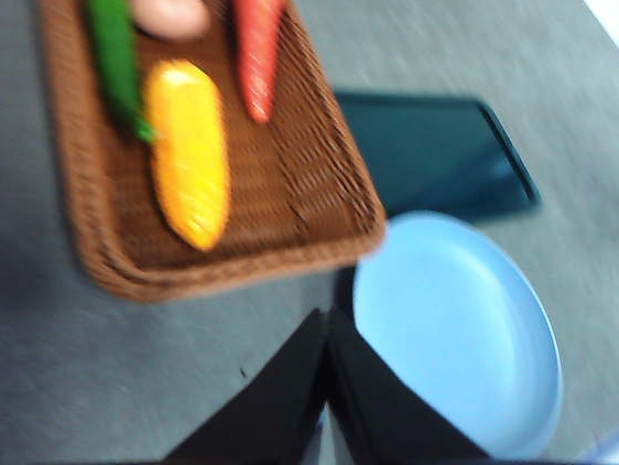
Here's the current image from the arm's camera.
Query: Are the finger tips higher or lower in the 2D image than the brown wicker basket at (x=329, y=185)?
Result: Lower.
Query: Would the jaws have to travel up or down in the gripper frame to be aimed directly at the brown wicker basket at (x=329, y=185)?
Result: down
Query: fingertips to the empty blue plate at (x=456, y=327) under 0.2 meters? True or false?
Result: False.
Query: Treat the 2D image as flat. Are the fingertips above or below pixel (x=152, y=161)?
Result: Below.
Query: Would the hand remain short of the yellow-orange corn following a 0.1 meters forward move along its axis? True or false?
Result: True.
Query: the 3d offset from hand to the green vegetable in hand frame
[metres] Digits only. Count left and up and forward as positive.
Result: (0.150, 0.045, 0.263)
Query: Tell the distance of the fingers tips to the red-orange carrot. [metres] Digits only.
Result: 0.342
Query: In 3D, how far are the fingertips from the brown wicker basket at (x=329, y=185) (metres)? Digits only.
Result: 0.259
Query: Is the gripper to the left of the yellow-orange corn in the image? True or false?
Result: False.
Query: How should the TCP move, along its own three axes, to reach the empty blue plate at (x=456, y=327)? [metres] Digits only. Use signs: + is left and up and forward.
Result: (-0.108, -0.176, 0.252)
